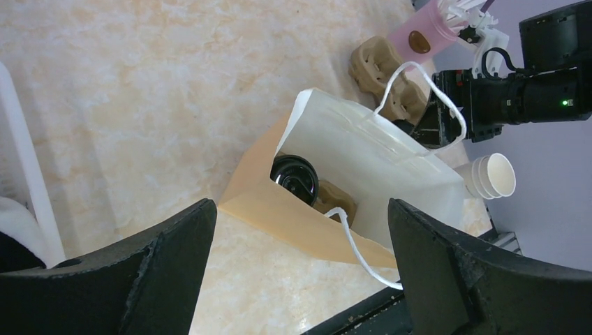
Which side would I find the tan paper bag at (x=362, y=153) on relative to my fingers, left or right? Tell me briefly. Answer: That's right.
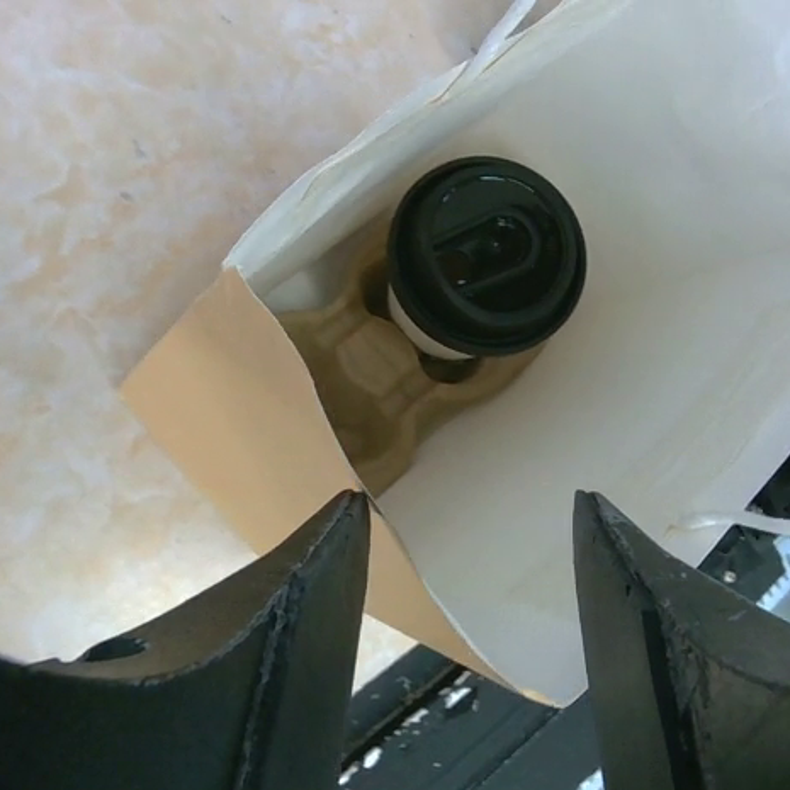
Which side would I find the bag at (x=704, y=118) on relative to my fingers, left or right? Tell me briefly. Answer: That's right.
